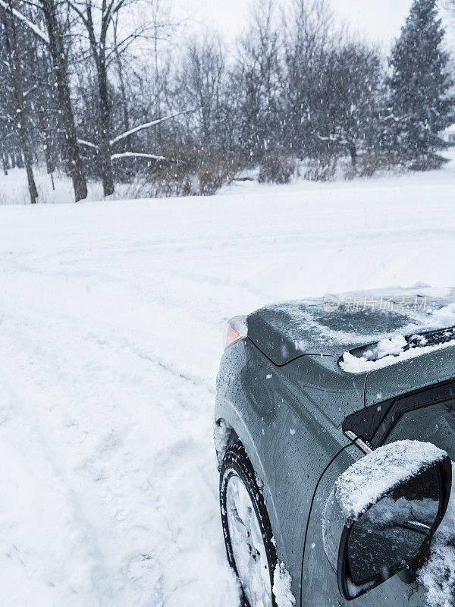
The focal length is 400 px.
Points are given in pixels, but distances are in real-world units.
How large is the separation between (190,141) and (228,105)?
9101 mm

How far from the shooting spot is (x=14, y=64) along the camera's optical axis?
15438mm

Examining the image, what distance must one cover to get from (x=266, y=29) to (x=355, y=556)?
3493 cm

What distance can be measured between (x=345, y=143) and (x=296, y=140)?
3.30 metres

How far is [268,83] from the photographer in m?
28.6

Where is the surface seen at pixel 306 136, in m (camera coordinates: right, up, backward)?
(5.32, 11.23, -27.11)

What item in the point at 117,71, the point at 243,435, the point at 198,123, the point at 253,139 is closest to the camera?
the point at 243,435

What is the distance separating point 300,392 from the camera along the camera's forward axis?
157cm

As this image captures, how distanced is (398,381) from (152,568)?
1.80 meters

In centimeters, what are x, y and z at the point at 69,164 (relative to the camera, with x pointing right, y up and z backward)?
(-638, 562, -1630)

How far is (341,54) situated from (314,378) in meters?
32.0

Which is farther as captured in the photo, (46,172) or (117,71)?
(46,172)

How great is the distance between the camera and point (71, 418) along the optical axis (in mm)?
3344

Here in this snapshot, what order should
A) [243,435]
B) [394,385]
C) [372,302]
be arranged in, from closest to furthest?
[394,385] < [243,435] < [372,302]

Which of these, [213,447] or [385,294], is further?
[213,447]

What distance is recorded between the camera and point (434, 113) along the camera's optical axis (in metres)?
26.5

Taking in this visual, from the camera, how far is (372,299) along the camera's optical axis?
2.36 m

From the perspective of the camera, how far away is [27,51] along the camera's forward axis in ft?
59.8

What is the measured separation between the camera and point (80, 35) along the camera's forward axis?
574 inches

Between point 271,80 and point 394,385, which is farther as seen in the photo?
point 271,80

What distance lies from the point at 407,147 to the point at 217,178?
17.1 meters

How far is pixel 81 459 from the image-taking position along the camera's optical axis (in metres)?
2.90

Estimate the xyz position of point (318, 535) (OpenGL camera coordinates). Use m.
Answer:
(0.28, -0.71, -1.24)
